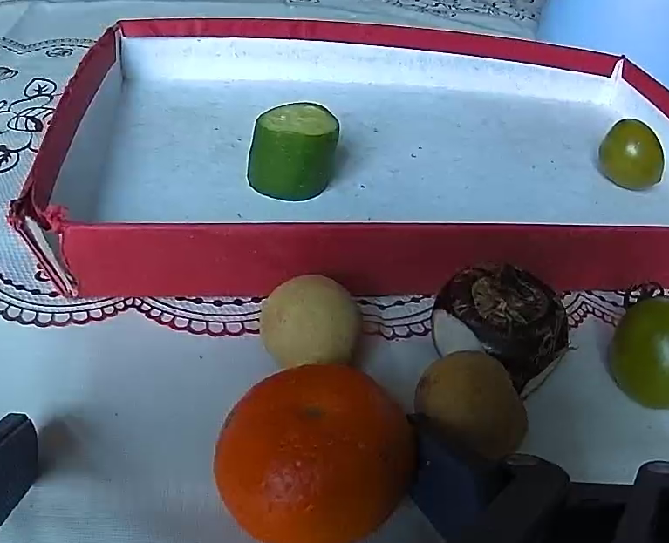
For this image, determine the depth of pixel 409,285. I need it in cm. Estimated at 20.8 cm.
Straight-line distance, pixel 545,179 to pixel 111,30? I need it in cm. I get 22.7 cm.
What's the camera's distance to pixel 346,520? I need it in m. I'd say 0.127 m.
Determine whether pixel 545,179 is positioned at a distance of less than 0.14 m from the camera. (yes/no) No.
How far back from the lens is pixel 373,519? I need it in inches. Maybe 5.2 in.
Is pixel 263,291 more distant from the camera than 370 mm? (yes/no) No.
